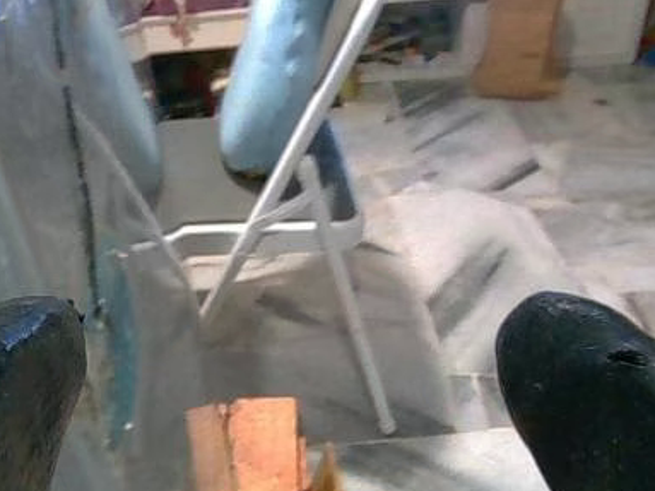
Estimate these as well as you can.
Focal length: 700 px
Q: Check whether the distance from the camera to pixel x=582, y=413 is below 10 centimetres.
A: yes
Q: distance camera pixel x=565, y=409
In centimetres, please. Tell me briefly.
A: From the viewpoint of this photo, pixel x=565, y=409 is 9 centimetres away.
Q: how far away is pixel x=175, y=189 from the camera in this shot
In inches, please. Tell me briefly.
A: In camera coordinates, pixel x=175, y=189 has a depth of 37 inches.
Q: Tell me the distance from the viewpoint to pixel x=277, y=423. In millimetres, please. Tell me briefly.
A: Seen from the camera, pixel x=277, y=423 lies at a depth of 872 millimetres.
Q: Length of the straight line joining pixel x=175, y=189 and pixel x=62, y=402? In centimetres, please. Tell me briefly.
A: Straight-line distance, pixel x=175, y=189 to pixel x=62, y=402: 88 centimetres.
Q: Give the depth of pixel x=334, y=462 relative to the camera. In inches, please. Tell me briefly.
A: The camera is separated from pixel x=334, y=462 by 41 inches.
